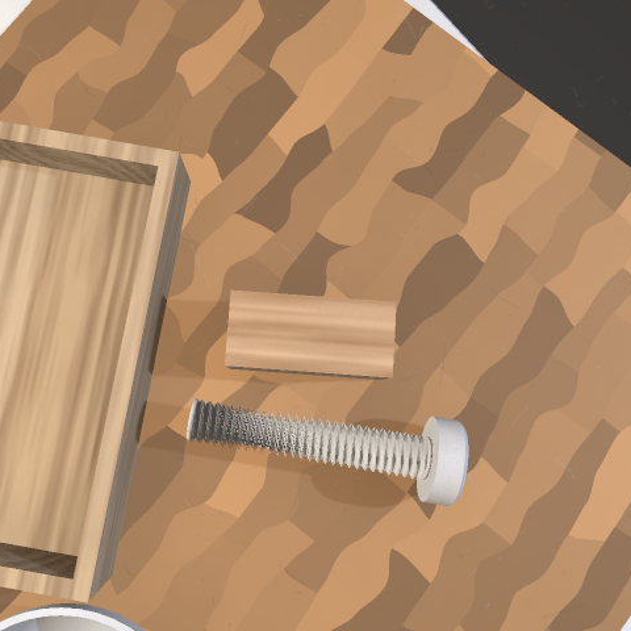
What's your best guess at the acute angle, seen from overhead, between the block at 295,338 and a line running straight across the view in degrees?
4°
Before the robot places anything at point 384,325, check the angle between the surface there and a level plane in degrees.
0°
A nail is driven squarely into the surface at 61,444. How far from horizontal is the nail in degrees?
90°
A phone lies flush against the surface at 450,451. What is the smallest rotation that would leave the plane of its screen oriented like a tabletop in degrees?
17°
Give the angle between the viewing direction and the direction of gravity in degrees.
8°
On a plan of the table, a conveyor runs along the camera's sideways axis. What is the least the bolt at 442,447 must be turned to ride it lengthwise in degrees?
9°
